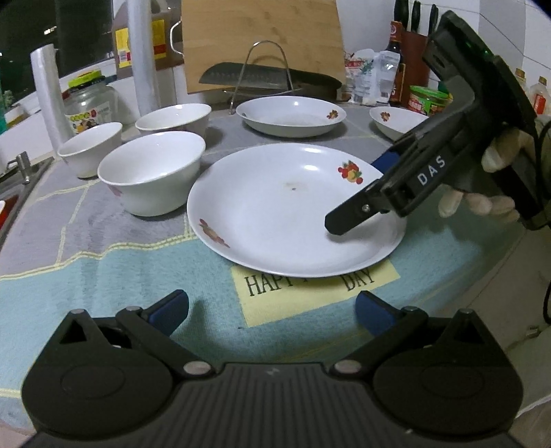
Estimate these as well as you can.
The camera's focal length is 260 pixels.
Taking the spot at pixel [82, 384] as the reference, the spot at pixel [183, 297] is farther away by 8.6 centimeters.
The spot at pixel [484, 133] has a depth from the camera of 11.0 centimeters.
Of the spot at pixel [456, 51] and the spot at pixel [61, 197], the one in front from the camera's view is the spot at pixel [456, 51].
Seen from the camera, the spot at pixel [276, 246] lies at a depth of 20.1 centimeters.
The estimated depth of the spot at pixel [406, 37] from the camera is 45.2 centimeters.
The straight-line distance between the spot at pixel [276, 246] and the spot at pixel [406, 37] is 65.7 centimeters.
